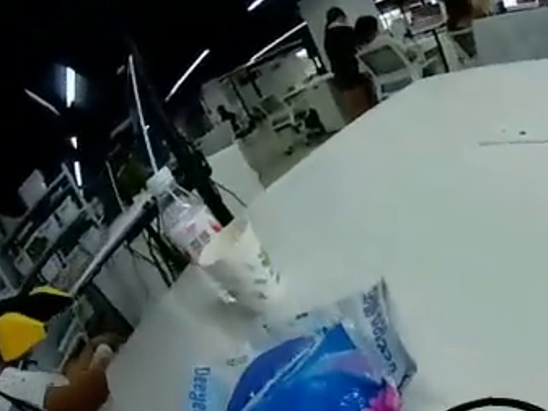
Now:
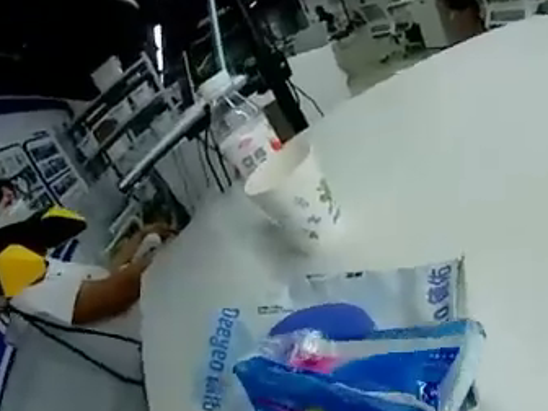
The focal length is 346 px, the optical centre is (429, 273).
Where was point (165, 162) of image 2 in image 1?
[103, 273]
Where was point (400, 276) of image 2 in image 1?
[339, 306]
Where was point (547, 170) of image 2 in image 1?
[441, 203]
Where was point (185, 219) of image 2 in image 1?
[129, 327]
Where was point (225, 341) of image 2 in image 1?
[203, 395]
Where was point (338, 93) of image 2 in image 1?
[253, 188]
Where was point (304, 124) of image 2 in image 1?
[229, 217]
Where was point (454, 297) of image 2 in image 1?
[384, 307]
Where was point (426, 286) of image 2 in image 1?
[361, 307]
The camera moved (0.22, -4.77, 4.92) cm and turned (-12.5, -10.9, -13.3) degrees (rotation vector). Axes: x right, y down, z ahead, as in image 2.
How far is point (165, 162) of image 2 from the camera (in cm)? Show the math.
Same point in image 1: (103, 273)
Lens distortion: too large to triangulate
Estimated depth ≈ 128.0 cm
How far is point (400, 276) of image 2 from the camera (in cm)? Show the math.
Same point in image 1: (339, 306)
Lens distortion: small
With the camera's turn undone = (339, 306) rotated by (12.5, 10.9, 13.3) degrees = (410, 217)
Parallax in y = 217 - 276 = -59 px
Pixels from centre = 217 - 273 = -56 px
Depth = (focal length × move down - pixels from centre × move ahead) / parallax = (346 × (-4.77) - (-56) × 4.92) / (-59) = (-1650.42 - (-275.52)) / (-59) = -1374.9 / (-59) = 23.3 cm
